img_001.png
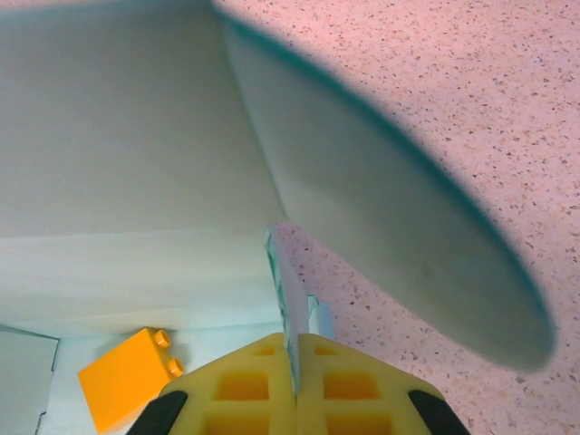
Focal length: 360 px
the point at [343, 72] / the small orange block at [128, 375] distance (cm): 23
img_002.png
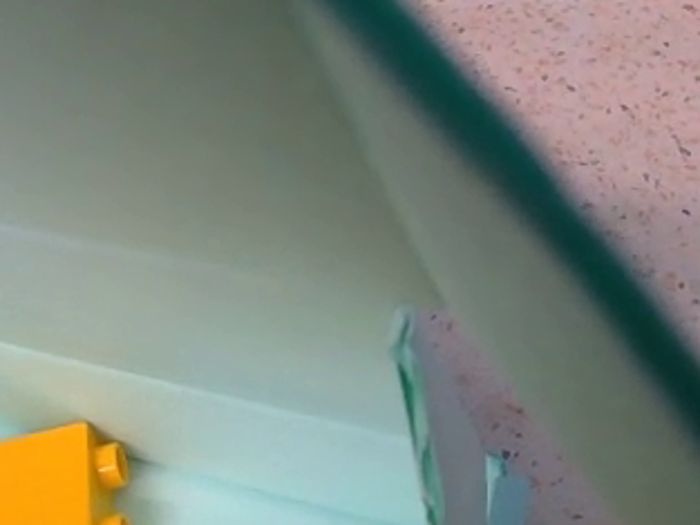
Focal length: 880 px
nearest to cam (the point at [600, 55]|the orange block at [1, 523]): orange block at [1, 523]
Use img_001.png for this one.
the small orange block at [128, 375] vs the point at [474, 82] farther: point at [474, 82]
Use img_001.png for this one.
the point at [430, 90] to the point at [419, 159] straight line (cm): 6
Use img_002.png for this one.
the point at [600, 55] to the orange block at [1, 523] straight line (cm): 20
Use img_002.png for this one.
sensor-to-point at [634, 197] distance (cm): 23
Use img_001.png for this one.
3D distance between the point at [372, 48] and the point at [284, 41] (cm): 7
